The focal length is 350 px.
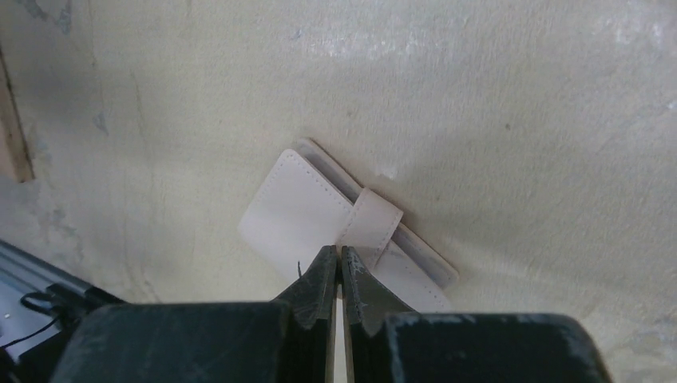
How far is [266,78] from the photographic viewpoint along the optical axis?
17.7 cm

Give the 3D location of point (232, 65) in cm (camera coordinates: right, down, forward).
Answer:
(-6.0, -6.9, 18.3)

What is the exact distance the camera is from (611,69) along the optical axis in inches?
4.47

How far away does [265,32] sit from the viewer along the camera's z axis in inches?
6.61

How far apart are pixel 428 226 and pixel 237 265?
0.140m

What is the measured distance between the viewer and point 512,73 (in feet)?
0.416

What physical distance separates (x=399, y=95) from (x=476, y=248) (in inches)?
3.00

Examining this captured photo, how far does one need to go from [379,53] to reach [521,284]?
11.8 centimetres

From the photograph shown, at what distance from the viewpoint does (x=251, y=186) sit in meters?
0.207

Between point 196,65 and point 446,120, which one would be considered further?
point 196,65

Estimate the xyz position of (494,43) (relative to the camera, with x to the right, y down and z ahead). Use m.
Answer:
(0.055, -0.056, 0.126)

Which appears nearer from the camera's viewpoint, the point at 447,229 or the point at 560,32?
the point at 560,32

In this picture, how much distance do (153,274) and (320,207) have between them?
8.13 inches

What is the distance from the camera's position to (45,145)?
0.306m

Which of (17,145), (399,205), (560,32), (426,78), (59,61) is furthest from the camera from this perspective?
(17,145)

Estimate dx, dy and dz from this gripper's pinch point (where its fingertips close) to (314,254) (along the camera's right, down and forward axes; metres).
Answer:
(-0.014, 0.005, 0.034)

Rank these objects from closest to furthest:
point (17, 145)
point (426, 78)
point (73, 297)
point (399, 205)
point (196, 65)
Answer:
point (426, 78) < point (399, 205) < point (196, 65) < point (17, 145) < point (73, 297)

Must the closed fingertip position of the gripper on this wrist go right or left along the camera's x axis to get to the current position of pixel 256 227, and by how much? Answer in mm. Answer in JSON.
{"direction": "left", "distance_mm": 48}

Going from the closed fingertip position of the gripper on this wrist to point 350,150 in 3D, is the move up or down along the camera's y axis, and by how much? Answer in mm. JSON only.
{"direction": "up", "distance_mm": 48}

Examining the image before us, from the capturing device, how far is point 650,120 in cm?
11.3

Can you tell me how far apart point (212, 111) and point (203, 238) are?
0.094m

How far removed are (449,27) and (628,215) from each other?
0.315 feet

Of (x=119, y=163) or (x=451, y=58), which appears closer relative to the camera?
(x=451, y=58)

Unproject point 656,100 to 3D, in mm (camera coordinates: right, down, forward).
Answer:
(101, -31, 111)

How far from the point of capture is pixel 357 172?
17.1 centimetres

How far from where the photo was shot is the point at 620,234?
0.420ft

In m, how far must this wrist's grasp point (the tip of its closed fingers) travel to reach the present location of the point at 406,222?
0.039
